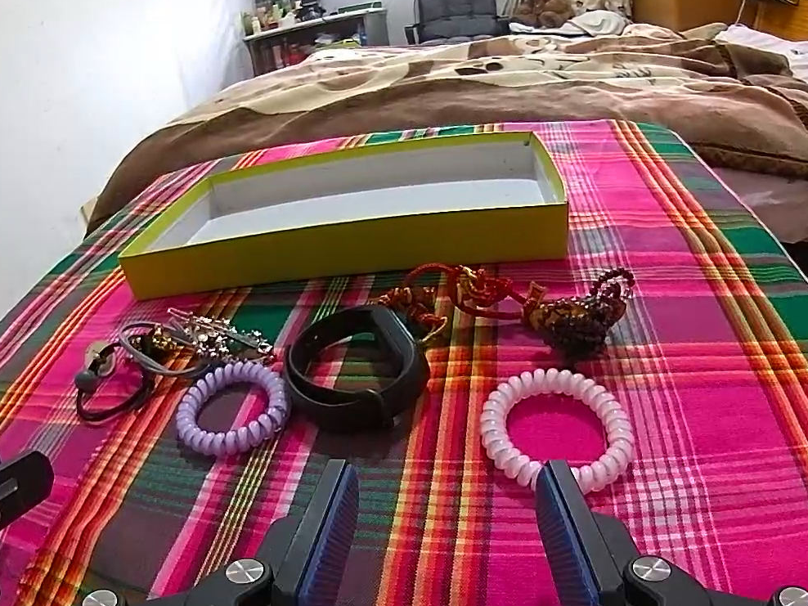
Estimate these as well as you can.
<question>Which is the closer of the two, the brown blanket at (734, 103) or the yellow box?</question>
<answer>The yellow box</answer>
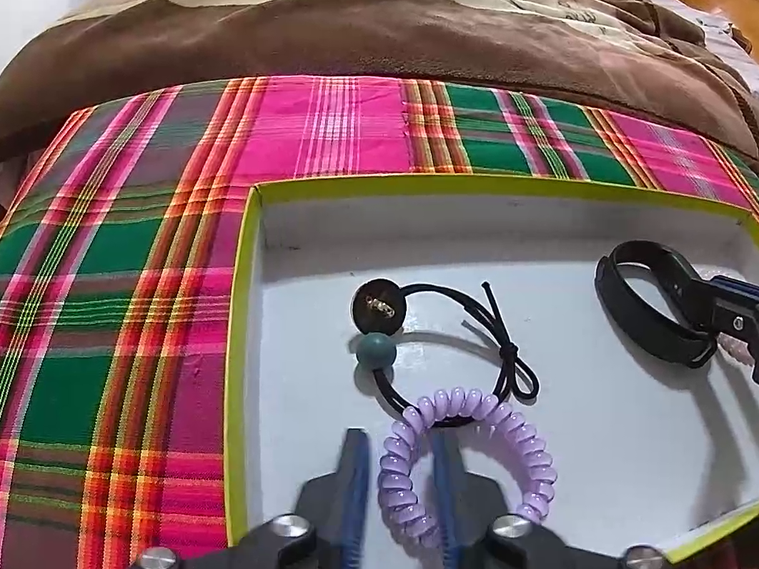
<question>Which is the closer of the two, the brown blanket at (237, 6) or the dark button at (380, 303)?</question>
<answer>The dark button</answer>
